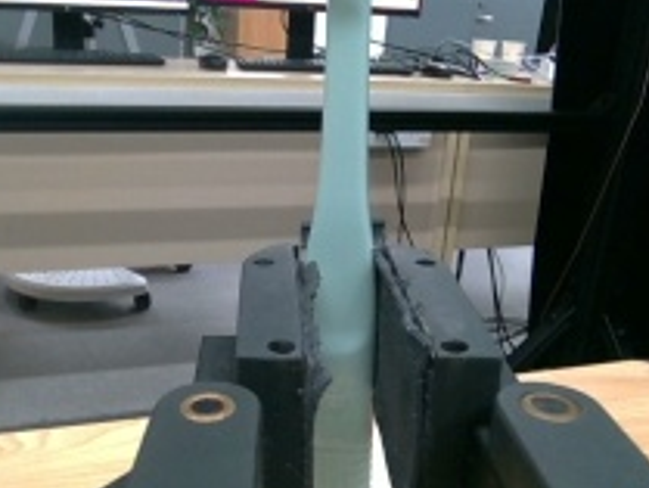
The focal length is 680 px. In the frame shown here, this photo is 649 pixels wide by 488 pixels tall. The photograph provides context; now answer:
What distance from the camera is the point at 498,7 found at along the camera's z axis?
3.822m

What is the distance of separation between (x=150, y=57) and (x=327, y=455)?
5.320 feet

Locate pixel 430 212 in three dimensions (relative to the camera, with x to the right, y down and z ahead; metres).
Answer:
(0.250, -0.074, 1.655)

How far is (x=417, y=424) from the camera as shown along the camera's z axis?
81mm

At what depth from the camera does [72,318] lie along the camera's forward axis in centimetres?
189.9

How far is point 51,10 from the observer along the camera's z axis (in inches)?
63.70

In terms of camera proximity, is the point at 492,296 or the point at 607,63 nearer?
the point at 607,63

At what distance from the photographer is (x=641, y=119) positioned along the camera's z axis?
1344 millimetres

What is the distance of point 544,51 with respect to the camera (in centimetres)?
193.7

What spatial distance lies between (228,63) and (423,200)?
56.2cm

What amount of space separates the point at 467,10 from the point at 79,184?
2952 mm

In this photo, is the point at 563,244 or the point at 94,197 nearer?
the point at 94,197

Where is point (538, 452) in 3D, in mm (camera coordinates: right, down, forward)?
(21, 20, 67)

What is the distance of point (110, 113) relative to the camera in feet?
3.495

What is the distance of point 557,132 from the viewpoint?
1.349 meters

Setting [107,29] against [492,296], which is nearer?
[107,29]

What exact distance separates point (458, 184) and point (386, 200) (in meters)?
0.183

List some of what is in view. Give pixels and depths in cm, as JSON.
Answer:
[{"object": "pale toothbrush", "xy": [343, 203], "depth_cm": 9.5}]
